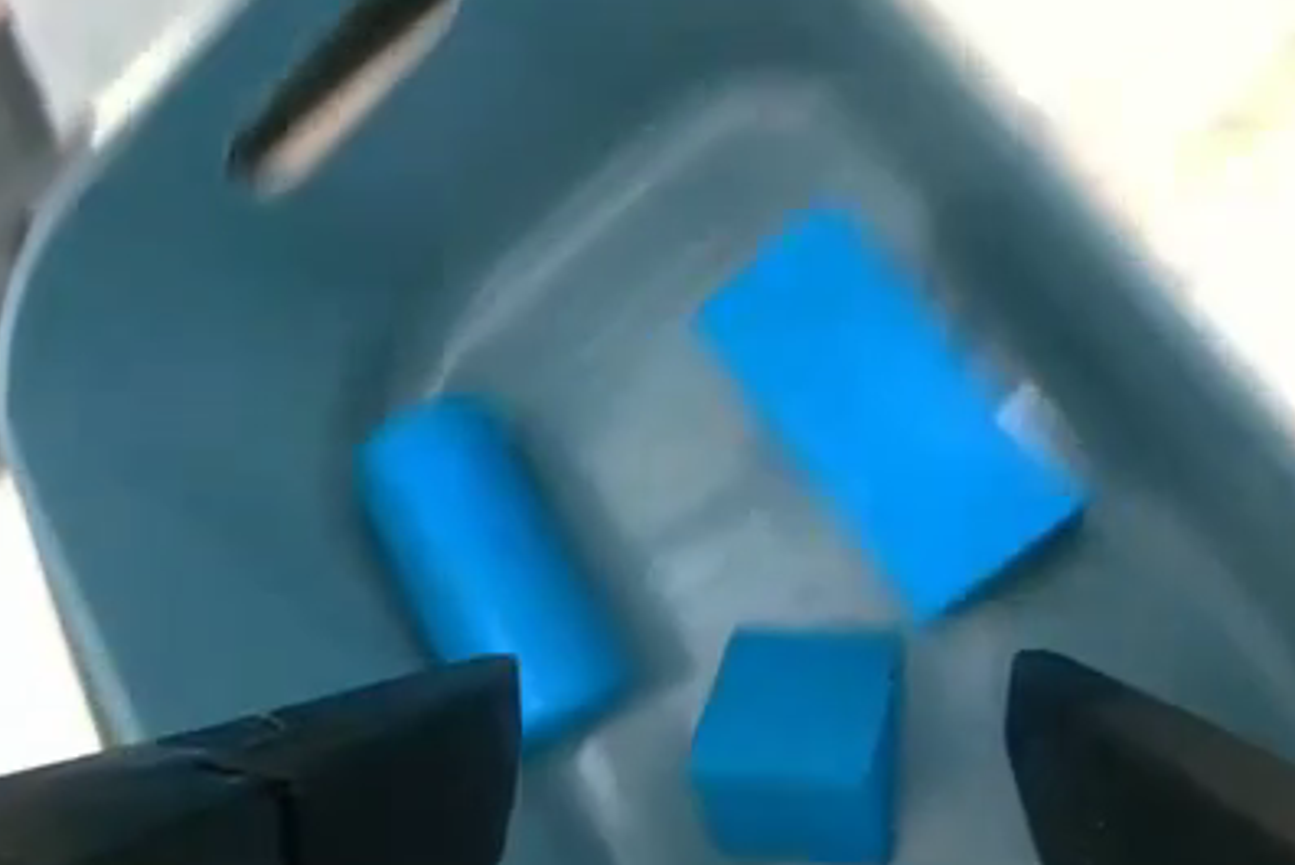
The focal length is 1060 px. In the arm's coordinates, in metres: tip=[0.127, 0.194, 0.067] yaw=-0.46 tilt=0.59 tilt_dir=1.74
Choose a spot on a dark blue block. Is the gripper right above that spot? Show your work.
Dark blue block: at (794, 752)
Spot straight below the gripper: (890, 679)
Offset right in the picture ≈ -0.015 m
Offset up in the picture ≈ -0.012 m
Picture right, in the arm's axes = (cos(yaw), sin(yaw)) = (cos(-0.46), sin(-0.46)) = (0.896, -0.444)
Picture up, in the arm's axes = (-sin(yaw), cos(yaw)) = (0.444, 0.896)
Move = offset right · picture right + offset up · picture up = -0.015 · (0.896, -0.444) + (-0.012) · (0.444, 0.896) = (-0.019, -0.004) m
Target = tip + move = (0.127, 0.194) + (-0.019, -0.004) = (0.108, 0.190) m
Distance to move = √((-0.019)² + (-0.004)²) = 0.019 m
Lined up (within 0.02 m)? 0.019 < 0.02, so yes
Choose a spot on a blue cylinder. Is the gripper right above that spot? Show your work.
Blue cylinder: at (497, 585)
Spot straight below the gripper: (890, 679)
Offset right in the picture ≈ -0.070 m
Offset up in the picture ≈ 0.017 m
Picture right, in the arm's axes = (cos(yaw), sin(yaw)) = (cos(-0.46), sin(-0.46)) = (0.896, -0.444)
Picture up, in the arm's axes = (-sin(yaw), cos(yaw)) = (0.444, 0.896)
Move = offset right · picture right + offset up · picture up = -0.070 · (0.896, -0.444) + 0.017 · (0.444, 0.896) = (-0.055, 0.046) m
Target = tip + move = (0.127, 0.194) + (-0.055, 0.046) = (0.072, 0.240) m
Distance to move = √((-0.055)² + 0.046²) = 0.072 m
Lined up (within 0.02 m)? 0.072 ≥ 0.02, so no
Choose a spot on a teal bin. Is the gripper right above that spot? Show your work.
Teal bin: at (676, 83)
Spot straight below the gripper: (890, 679)
Offset right in the picture ≈ -0.034 m
Offset up in the picture ≈ 0.108 m
Picture right, in the arm's axes = (cos(yaw), sin(yaw)) = (cos(-0.46), sin(-0.46)) = (0.896, -0.444)
Picture up, in the arm's axes = (-sin(yaw), cos(yaw)) = (0.444, 0.896)
Move = offset right · picture right + offset up · picture up = -0.034 · (0.896, -0.444) + 0.108 · (0.444, 0.896) = (0.017, 0.112) m
Target = tip + move = (0.127, 0.194) + (0.017, 0.112) = (0.144, 0.306) m
Distance to move = √(0.017² + 0.112²) = 0.113 m
Lined up (within 0.02 m)? 0.113 ≥ 0.02, so no
